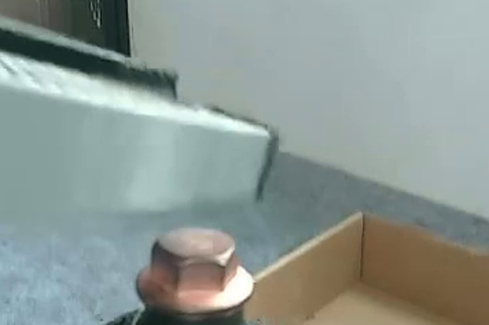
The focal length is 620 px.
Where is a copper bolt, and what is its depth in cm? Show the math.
Position in the image: (192, 276)
Endpoints: (195, 228), (195, 313)
Span in the image = 313 - 228 = 85 px
Physical span ≈ 1.6 cm
Distance = focal length * physical span / span in the image = 620 * 1.6 / 85 = 11.7 cm
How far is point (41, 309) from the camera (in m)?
0.39
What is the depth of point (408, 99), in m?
0.52
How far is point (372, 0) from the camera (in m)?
0.51
